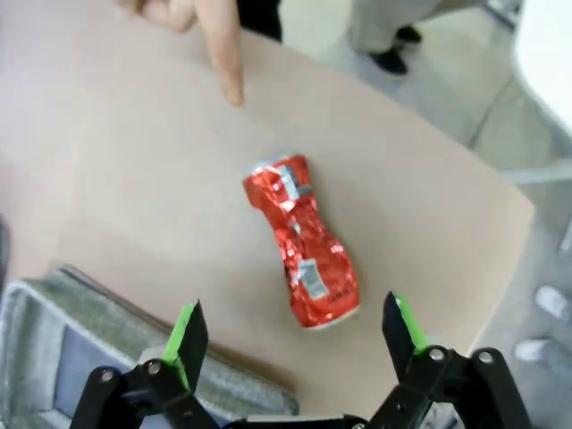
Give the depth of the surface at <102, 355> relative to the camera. 0.263 metres
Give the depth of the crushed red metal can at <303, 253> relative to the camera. 0.222 metres
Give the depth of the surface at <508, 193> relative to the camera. 0.260 metres
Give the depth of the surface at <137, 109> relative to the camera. 0.264 metres
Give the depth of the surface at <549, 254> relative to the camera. 1.070 metres
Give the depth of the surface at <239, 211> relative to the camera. 0.265 metres
